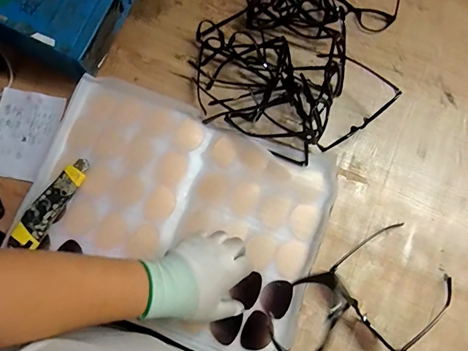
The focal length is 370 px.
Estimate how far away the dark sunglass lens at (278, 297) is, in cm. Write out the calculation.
Edges: (276, 280), (276, 319)
Real size parallel to the image plane ≈ 5.4 cm
Size in the image = 319 - 280 = 39 px
Depth = focal length * real size / size in the image = 370 * 5.4 / 39 = 51.2 cm
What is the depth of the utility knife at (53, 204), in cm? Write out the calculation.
Edges: (82, 158), (19, 247)
Real size parallel to the image plane ≈ 15.6 cm
Size in the image = sqrt((82 - 19)^2 + (247 - 158)^2) = 109 px
Depth = focal length * real size / size in the image = 370 * 15.6 / 109 = 53.0 cm
